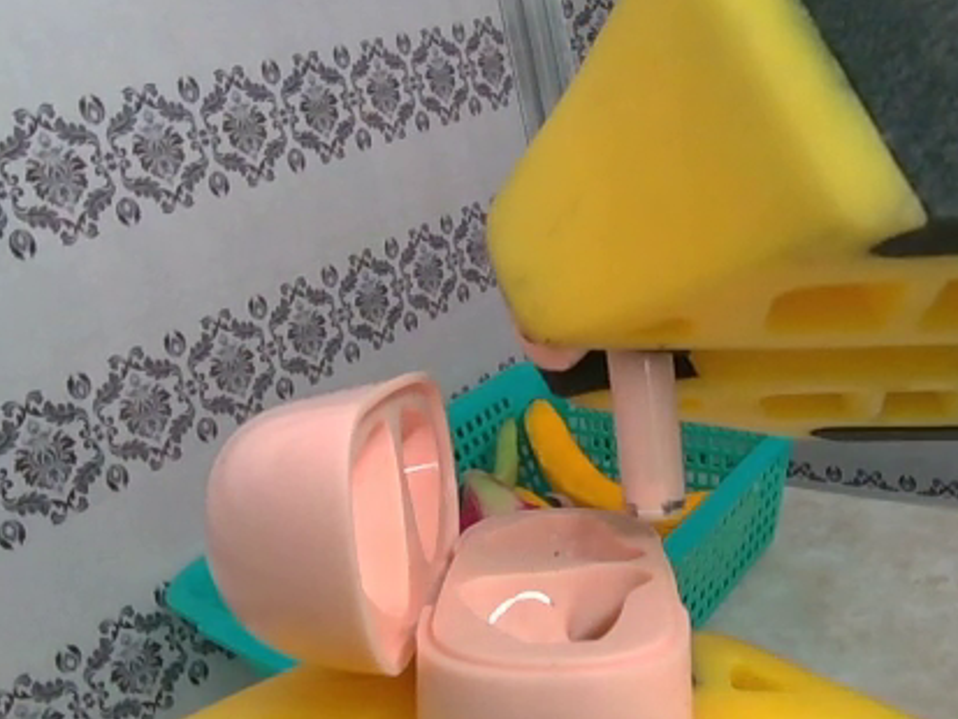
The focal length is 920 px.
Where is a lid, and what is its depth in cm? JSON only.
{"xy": [330, 518], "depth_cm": 6.4}
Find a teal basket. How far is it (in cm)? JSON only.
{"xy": [734, 550], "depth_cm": 55.6}
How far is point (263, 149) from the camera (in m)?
0.568
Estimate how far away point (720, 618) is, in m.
0.562
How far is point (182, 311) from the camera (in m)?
0.529
